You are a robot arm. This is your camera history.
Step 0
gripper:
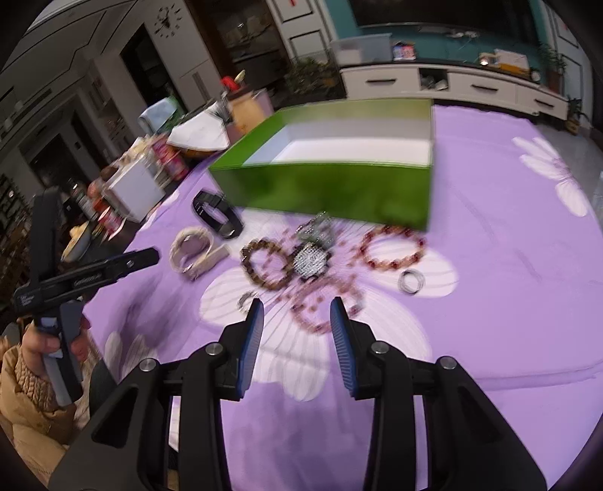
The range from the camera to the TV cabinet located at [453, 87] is 111.4 centimetres.
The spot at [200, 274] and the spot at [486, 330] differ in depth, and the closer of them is the spot at [486, 330].
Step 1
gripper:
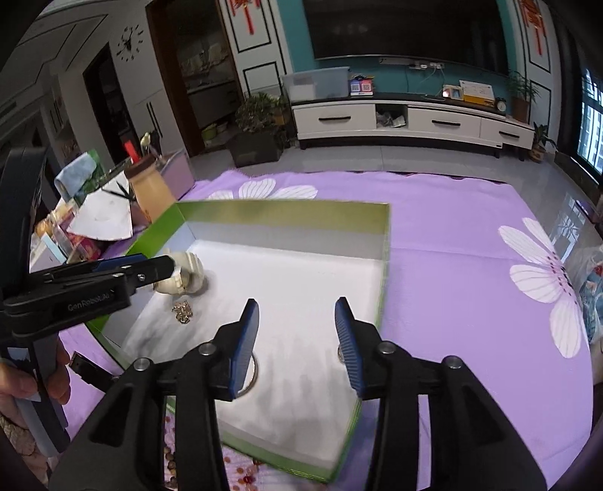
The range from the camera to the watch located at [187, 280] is 23.0 centimetres.
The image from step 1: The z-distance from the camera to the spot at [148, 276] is 14.8 centimetres.
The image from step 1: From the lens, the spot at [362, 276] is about 22.8 centimetres away.
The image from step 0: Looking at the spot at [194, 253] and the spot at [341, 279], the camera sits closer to the spot at [341, 279].
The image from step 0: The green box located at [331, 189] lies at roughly 21.9 centimetres from the camera.
